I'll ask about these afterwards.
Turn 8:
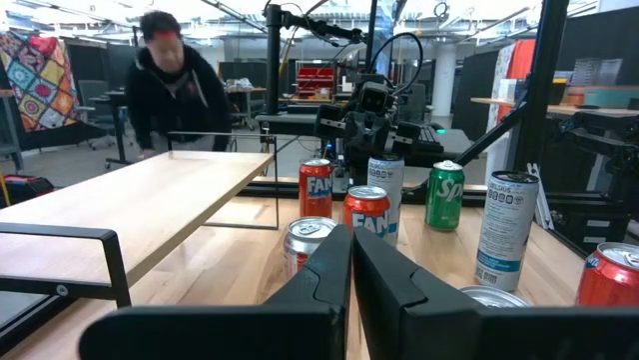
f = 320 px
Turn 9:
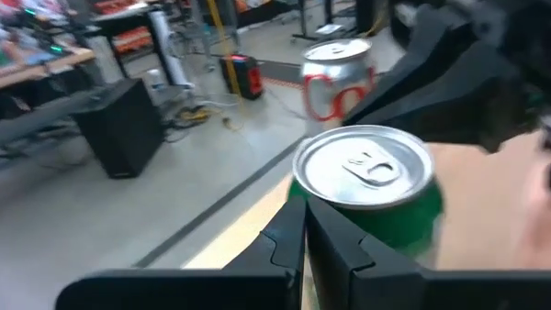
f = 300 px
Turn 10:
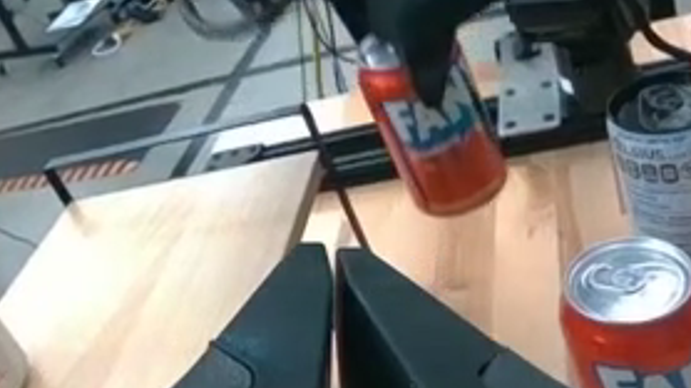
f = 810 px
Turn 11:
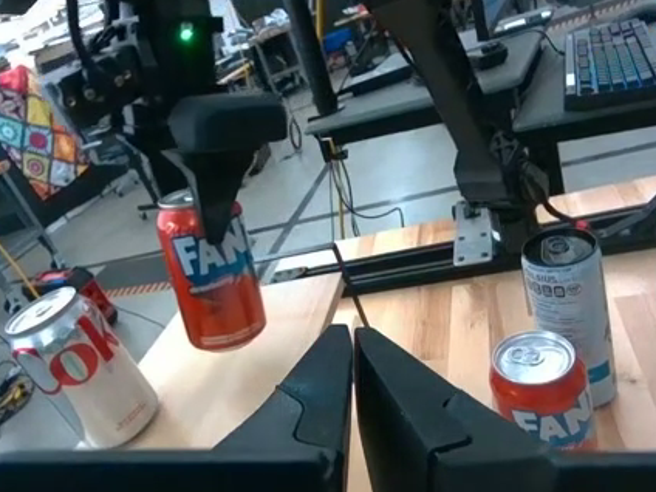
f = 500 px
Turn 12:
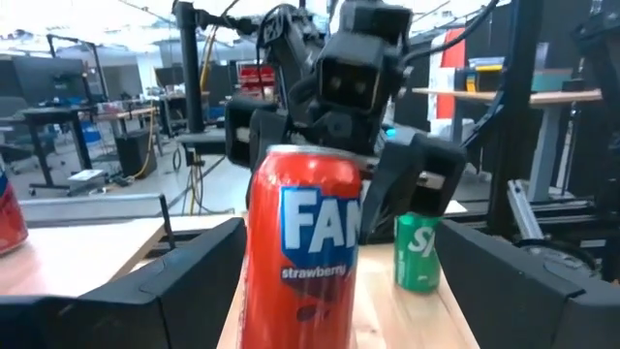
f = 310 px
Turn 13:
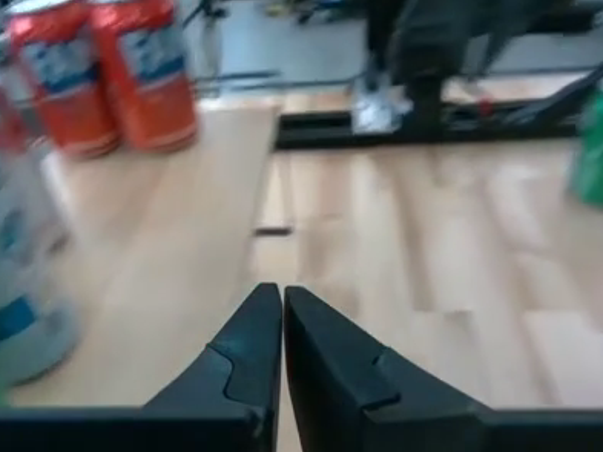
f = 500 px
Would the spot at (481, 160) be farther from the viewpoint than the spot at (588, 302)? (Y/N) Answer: Y.
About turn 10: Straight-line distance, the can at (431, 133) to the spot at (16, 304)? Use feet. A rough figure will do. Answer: ~1ft.
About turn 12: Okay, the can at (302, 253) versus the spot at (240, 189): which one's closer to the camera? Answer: The can at (302, 253).
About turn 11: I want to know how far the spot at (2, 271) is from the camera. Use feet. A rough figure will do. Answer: ~12ft.
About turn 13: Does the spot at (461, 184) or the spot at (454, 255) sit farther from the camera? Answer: The spot at (461, 184).
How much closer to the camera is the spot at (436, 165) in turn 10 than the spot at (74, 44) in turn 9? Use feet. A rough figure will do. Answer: 6ft.
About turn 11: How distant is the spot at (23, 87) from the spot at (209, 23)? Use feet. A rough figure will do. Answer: ~19ft.
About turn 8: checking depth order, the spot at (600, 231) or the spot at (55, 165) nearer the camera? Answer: The spot at (600, 231).
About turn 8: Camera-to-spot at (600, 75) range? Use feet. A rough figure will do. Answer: ~8ft.
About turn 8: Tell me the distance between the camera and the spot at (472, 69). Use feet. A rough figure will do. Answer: ~15ft.
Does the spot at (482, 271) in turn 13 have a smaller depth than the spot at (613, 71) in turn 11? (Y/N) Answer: Y.
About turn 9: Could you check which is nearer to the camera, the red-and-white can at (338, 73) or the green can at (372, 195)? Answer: The green can.
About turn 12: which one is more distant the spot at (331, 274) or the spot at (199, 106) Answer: The spot at (199, 106).
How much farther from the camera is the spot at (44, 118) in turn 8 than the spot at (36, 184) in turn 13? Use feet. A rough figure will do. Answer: 14ft.
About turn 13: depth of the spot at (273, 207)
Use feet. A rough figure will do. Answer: ~2ft.
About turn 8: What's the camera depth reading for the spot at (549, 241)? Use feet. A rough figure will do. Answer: ~2ft.
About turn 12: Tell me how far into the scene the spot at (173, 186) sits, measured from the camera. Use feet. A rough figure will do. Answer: ~12ft.
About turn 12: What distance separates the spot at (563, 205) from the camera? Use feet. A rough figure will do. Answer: ~2ft.
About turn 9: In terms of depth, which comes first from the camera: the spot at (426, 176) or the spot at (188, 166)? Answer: The spot at (426, 176).
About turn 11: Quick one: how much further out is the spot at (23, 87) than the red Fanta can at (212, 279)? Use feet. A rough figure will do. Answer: ~15ft.
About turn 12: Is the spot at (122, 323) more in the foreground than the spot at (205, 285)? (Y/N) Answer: Y.
